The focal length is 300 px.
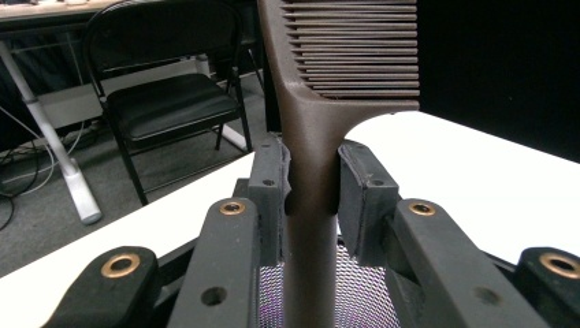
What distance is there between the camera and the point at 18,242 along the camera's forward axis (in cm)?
105.2

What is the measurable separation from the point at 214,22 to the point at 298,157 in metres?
0.883

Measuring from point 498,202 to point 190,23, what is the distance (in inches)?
32.34

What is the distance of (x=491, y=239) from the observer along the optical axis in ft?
0.890

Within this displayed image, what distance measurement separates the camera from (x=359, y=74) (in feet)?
0.329

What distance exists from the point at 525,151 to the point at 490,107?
561 mm

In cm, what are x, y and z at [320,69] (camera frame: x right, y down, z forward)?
(1.1, -3.2, 10.0)

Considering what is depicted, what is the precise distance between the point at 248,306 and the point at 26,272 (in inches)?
12.97

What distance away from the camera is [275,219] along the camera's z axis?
0.266ft

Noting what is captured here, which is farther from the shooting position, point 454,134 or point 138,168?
point 138,168

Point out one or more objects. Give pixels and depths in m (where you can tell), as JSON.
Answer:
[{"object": "mesh cup", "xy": [356, 290]}, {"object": "black folding chair", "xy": [164, 88], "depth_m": 1.106}]

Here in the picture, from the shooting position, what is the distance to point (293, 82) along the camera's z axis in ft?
0.329

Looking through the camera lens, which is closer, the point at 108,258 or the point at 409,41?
the point at 108,258

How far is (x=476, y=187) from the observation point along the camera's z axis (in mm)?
331

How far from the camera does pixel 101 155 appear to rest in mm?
1495

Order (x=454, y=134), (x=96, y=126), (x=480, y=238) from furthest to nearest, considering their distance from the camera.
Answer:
1. (x=96, y=126)
2. (x=454, y=134)
3. (x=480, y=238)

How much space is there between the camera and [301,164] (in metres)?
0.100

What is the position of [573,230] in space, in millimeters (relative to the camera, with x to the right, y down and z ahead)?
(271, 64, 280)
